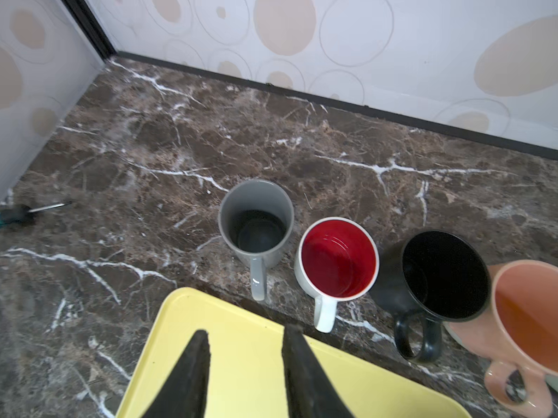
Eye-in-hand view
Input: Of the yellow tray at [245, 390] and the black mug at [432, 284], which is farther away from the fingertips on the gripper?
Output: the black mug
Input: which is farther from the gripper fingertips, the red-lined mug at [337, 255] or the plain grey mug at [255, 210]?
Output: the red-lined mug
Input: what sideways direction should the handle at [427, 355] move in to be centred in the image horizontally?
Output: left
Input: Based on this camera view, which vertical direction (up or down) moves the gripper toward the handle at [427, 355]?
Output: down
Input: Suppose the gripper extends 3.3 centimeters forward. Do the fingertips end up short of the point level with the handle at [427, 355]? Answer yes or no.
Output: yes
